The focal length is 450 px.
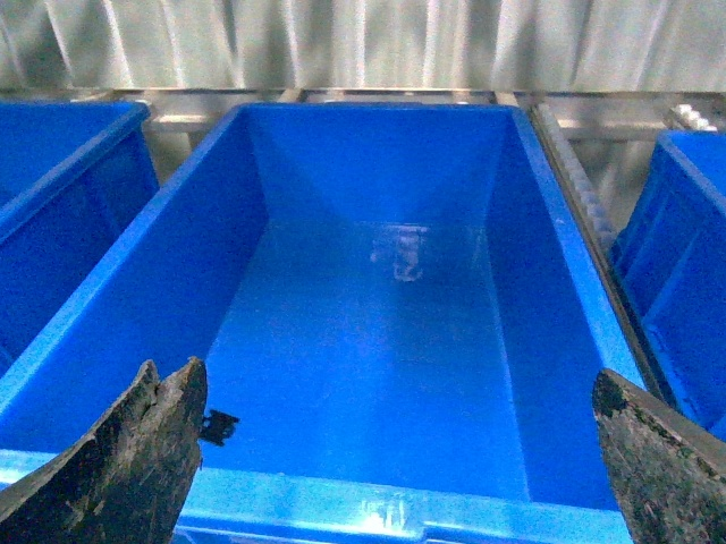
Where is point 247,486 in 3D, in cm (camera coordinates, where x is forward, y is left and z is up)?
(19.8, 5.1, -9.2)

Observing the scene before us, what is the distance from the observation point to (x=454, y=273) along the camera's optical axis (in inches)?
22.75

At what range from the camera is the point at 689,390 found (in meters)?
0.383

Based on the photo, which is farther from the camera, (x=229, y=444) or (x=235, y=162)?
(x=235, y=162)

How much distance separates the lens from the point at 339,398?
435 millimetres

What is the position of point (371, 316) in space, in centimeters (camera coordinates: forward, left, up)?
(52.2, -0.9, -4.5)

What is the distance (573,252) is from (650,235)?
0.175 m

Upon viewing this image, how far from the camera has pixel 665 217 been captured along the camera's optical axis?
0.441 metres

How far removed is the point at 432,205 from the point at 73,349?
47.8 cm

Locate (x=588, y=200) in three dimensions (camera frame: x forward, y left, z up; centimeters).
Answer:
(57.7, -28.9, 10.0)

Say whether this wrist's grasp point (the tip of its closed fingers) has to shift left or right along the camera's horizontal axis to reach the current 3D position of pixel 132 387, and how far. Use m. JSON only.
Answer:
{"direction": "left", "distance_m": 0.051}

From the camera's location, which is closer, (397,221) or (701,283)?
(701,283)

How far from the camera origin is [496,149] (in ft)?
1.936

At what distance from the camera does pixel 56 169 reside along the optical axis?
45.2cm

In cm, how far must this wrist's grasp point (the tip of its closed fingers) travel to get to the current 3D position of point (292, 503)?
12.4

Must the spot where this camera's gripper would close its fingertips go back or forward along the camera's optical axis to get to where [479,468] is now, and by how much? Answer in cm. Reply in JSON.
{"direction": "forward", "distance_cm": 27.5}

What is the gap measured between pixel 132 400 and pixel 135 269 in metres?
0.302

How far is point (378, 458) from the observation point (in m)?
0.386

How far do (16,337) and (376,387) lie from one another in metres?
0.326

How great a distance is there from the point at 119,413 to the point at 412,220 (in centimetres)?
59.7

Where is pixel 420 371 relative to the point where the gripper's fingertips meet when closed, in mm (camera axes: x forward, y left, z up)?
(358, -50, -72)

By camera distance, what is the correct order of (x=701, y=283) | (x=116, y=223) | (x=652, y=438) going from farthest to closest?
(x=116, y=223)
(x=701, y=283)
(x=652, y=438)

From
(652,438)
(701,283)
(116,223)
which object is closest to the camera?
(652,438)

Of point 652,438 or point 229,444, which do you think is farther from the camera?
point 229,444

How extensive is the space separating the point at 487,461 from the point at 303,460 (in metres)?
0.156

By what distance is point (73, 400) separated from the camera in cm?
28.3

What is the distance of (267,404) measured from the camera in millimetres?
431
